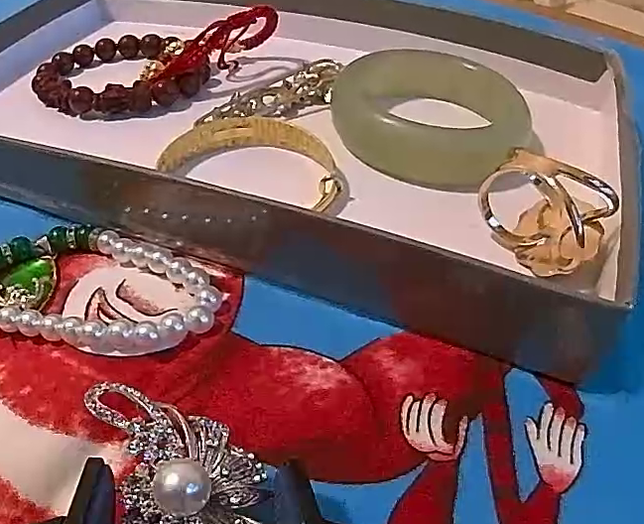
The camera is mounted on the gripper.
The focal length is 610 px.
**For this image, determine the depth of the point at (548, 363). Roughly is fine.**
6 inches

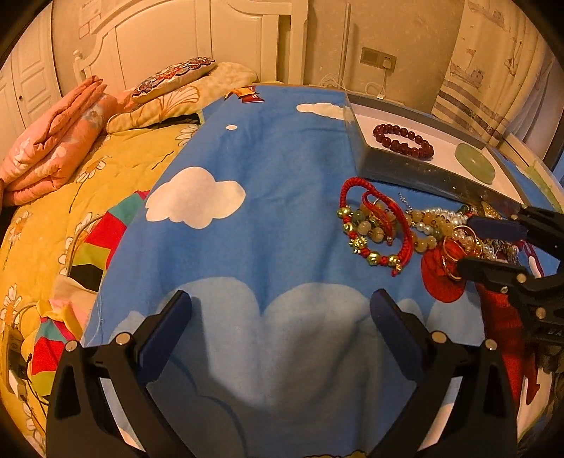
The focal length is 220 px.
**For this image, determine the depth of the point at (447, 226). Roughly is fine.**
5 inches

